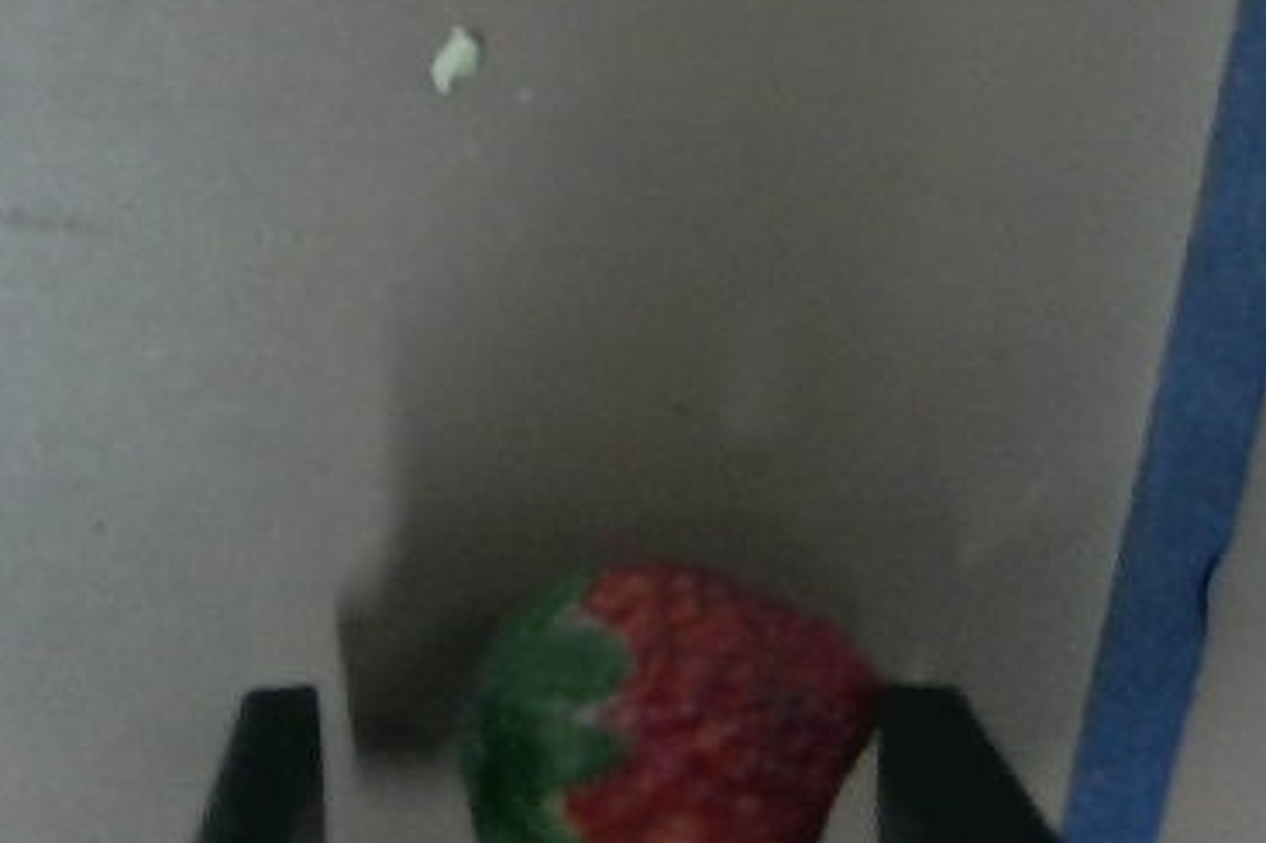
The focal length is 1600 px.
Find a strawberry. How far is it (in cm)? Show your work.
Location: (665, 738)
Edges: (486, 668), (821, 835)
Size in pixels = √((821 − 486)² + (835 − 668)²) = 374 px
Real size ≈ 3.1 cm
Depth = focal length × real size ÷ size in pixels = 1600 × 3.1 ÷ 374 = 13.3 cm
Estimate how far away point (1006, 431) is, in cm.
15.3
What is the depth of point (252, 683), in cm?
16.2
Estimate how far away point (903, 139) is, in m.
0.145
